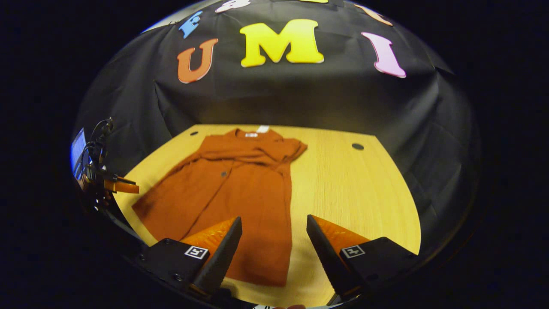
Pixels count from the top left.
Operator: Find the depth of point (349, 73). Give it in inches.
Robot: 17.7in.
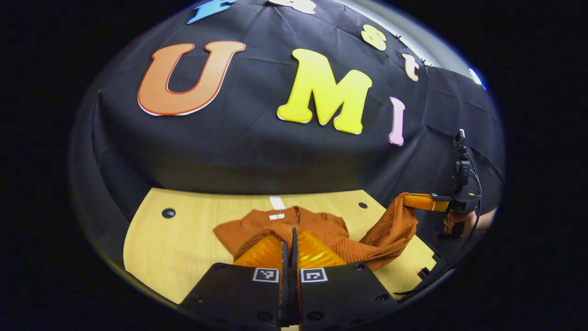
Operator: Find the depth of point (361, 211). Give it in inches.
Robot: 24.6in.
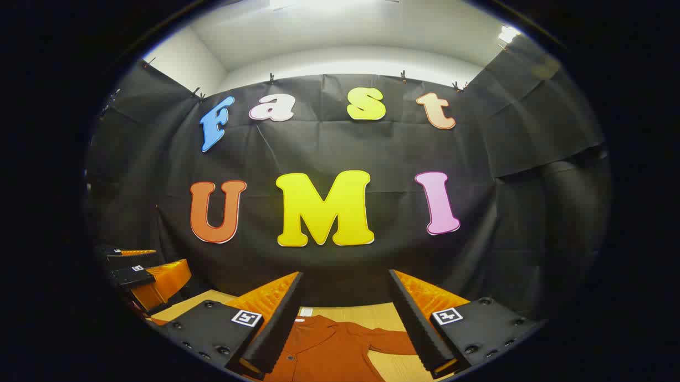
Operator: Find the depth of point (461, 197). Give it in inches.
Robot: 27.9in.
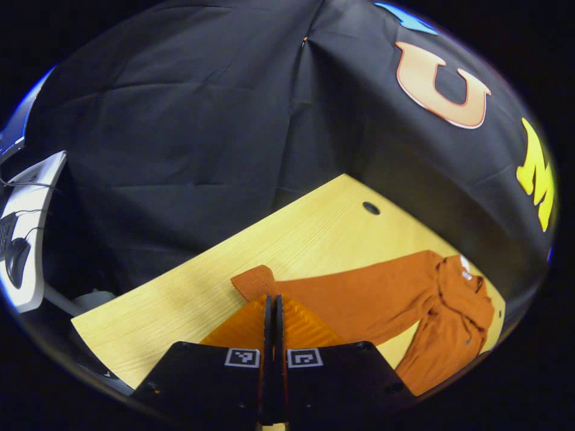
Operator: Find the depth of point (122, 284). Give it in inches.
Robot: 20.0in.
